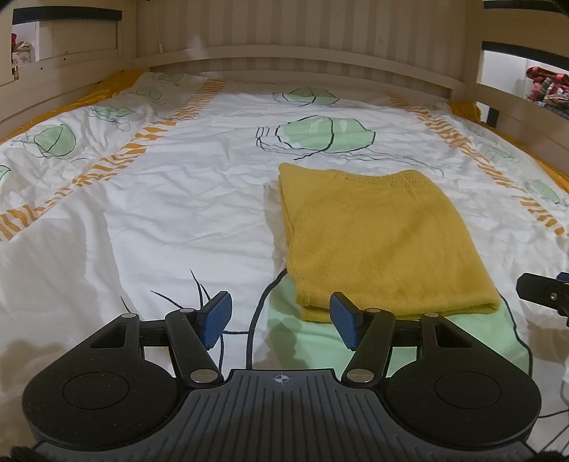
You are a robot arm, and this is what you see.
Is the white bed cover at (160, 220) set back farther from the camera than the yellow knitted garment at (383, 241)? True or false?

true

